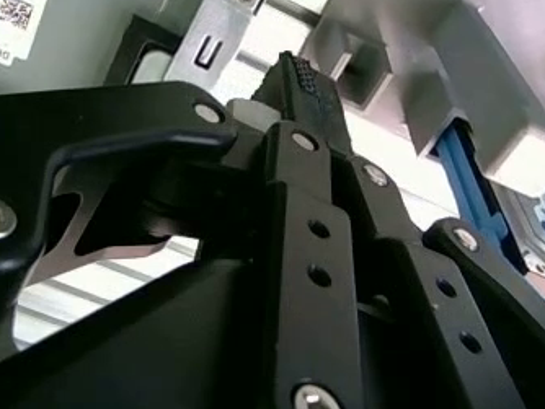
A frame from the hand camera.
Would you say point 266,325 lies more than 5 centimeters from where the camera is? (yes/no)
yes

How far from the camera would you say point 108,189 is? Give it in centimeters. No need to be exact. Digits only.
10

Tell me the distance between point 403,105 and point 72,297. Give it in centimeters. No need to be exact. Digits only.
29

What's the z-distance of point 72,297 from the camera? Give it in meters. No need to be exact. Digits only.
0.50

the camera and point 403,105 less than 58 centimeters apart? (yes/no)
yes

